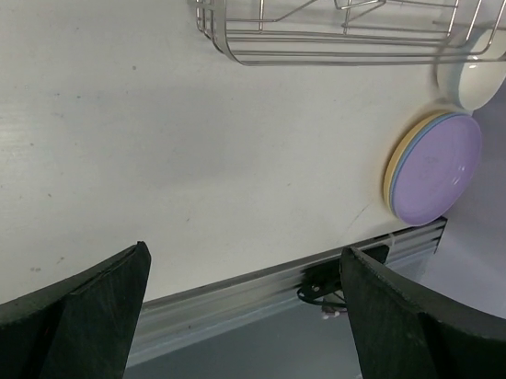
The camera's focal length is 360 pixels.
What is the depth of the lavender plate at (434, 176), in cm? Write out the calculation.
True span ≈ 19.4 cm
Edge pixels: (399, 216), (476, 123)
Span in pixels = √((476 − 399)² + (216 − 123)²) = 121 px
Depth = focal length × true span ÷ span in pixels = 360 × 19.4 ÷ 121 = 57.7 cm
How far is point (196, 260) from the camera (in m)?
0.472
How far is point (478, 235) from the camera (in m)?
0.734
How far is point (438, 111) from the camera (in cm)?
59.2
